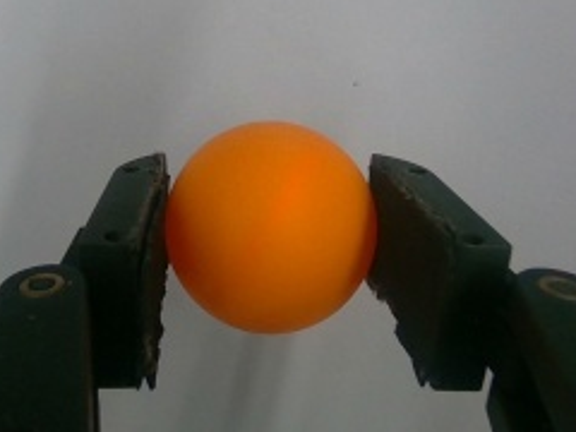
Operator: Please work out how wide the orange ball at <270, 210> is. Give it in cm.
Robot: About 3.4 cm
